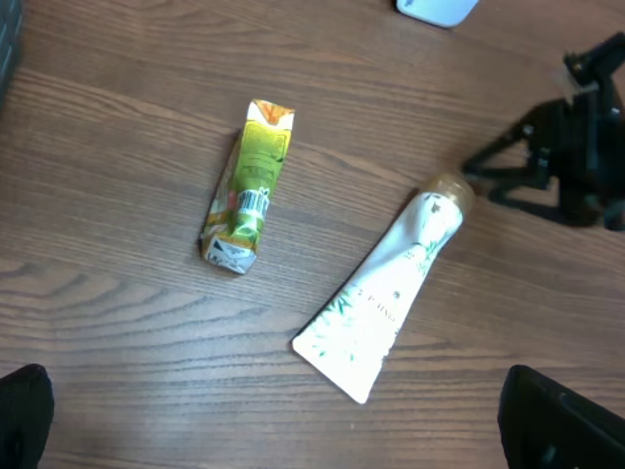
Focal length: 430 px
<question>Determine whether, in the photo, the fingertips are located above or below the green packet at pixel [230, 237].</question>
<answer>The fingertips appear below the green packet at pixel [230, 237] in the photo.</answer>
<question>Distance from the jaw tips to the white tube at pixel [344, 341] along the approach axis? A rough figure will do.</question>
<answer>For the fingertips to be even with the white tube at pixel [344, 341], the arm must advance 21cm.</answer>
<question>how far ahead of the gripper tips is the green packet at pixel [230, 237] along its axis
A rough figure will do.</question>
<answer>Only counting the approach direction, the green packet at pixel [230, 237] is forward of the fingertip plane by 21cm.</answer>
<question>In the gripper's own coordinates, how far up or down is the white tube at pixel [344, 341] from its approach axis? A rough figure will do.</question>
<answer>The TCP, moving up or down in the gripper's frame to center on the white tube at pixel [344, 341], needs to go 16cm down.</answer>
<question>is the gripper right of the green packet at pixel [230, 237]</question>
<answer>yep</answer>
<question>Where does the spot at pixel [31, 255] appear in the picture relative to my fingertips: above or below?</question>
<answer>In the picture, the spot at pixel [31, 255] is above the fingertips.</answer>
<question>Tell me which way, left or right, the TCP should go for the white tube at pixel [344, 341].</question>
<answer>From the hand's current position, the white tube at pixel [344, 341] is to the right.</answer>
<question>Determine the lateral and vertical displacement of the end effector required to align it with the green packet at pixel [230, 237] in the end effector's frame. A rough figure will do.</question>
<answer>In the gripper's own frame, pointing the fingers straight at the green packet at pixel [230, 237] calls for a shift of 3cm to the left and 6cm down.</answer>
